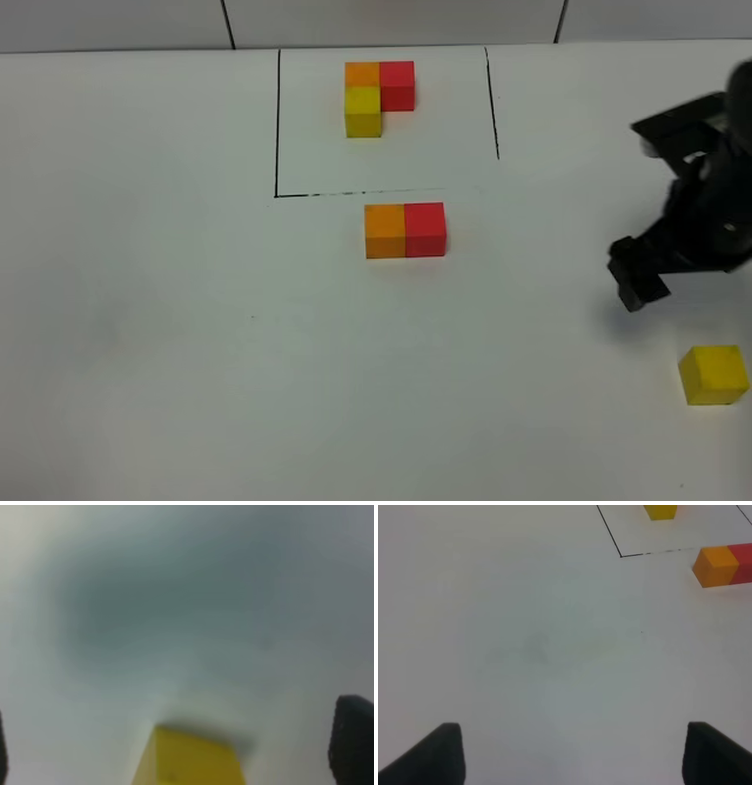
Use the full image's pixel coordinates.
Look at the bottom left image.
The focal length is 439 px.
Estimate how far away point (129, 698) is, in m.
0.20
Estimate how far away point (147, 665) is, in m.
0.19
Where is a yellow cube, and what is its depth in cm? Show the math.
Position in the image: (191, 760)
Endpoints: (142, 755), (236, 755)
Size in pixels = 236 - 142 = 94 px
Real size ≈ 4.4 cm
Distance from the camera = focal length · real size / size in pixels = 439 · 4.4 / 94 = 20.5 cm
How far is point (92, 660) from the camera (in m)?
0.19
